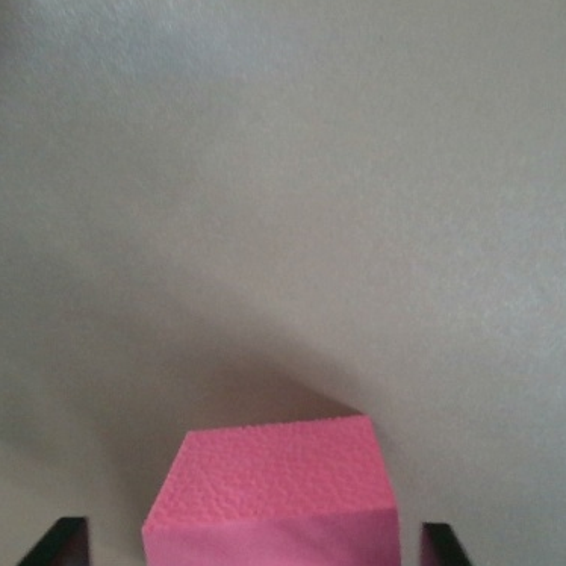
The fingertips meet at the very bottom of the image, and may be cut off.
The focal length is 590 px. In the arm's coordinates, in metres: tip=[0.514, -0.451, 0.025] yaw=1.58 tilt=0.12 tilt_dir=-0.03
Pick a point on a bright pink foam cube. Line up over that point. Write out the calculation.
Bright pink foam cube: at (273, 525)
Spot straight below the gripper: (255, 553)
Gap right in the image ≈ 0.006 m
Gap up in the image ≈ 0.025 m
Image right, in the arm's axes = (cos(yaw), sin(yaw)) = (cos(1.58), sin(1.58)) = (-0.009, 1.000)
Image up, in the arm's axes = (-sin(yaw), cos(yaw)) = (-1.000, -0.009)
Move = gap right × image right + gap up × image up = 0.006 × (-0.009, 1.000) + 0.025 × (-1.000, -0.009) = (-0.025, 0.006) m
Goal = tip + move = (0.514, -0.451) + (-0.025, 0.006) = (0.489, -0.445) m
Length of the move = √((-0.025)² + 0.006²) = 0.026 m
Lined up before moving (within 0.02 m)? 0.026 ≥ 0.02, so no
